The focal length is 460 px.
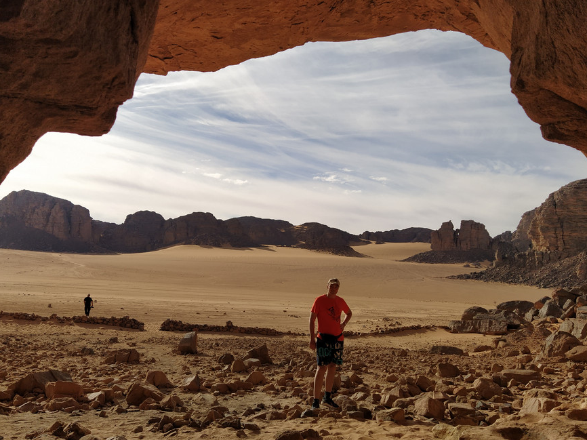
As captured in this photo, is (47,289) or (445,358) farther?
(47,289)

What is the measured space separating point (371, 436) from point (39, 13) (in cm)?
485

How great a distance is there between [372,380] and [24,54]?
21.1 ft

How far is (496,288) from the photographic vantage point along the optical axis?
4268 centimetres

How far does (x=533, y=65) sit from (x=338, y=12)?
3.59 metres

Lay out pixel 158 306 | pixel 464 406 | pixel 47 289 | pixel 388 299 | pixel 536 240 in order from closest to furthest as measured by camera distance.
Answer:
pixel 464 406 → pixel 158 306 → pixel 47 289 → pixel 388 299 → pixel 536 240

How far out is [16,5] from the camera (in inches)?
147

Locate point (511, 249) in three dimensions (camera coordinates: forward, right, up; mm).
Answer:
(62124, 28982, -3906)

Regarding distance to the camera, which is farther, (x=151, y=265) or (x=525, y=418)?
(x=151, y=265)

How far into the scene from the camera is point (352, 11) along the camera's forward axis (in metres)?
7.43

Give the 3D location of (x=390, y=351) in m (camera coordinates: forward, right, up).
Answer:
(10.80, 2.27, -3.08)

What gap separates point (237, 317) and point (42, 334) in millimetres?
9043

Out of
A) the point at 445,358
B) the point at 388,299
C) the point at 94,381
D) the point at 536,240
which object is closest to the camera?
the point at 94,381

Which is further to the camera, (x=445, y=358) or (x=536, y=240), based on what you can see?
(x=536, y=240)

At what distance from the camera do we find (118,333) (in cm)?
1325

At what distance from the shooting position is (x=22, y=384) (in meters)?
5.93

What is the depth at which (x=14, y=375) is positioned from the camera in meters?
6.97

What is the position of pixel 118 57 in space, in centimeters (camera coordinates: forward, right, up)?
(462, -179, 165)

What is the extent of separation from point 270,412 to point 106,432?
5.77ft

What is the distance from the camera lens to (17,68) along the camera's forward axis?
13.8 feet

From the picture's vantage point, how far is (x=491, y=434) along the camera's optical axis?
3.80 m

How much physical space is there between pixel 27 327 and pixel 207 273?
3576 cm

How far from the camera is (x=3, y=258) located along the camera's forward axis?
5150 cm
